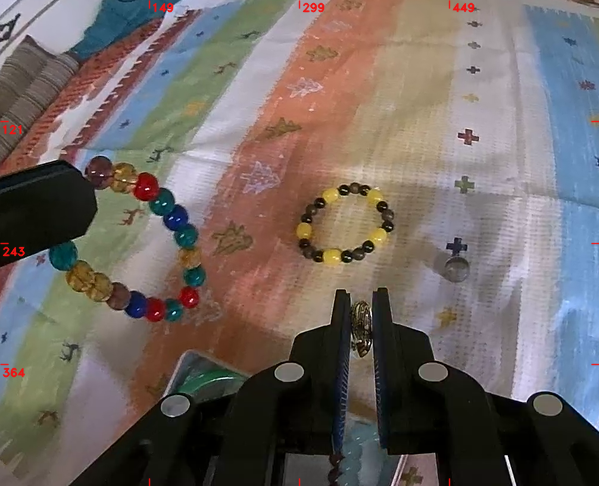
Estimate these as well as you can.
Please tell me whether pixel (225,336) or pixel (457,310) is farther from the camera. pixel (225,336)
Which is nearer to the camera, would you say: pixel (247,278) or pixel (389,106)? pixel (247,278)
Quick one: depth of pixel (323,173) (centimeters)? about 33.2 centimeters
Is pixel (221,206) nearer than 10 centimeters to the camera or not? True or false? false
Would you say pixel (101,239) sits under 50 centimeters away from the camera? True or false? true
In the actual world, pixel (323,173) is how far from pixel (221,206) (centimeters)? about 10.3 centimeters
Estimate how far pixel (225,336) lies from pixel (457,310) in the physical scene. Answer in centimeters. about 17.6 centimeters
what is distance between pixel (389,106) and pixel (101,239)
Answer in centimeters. about 34.8 centimeters
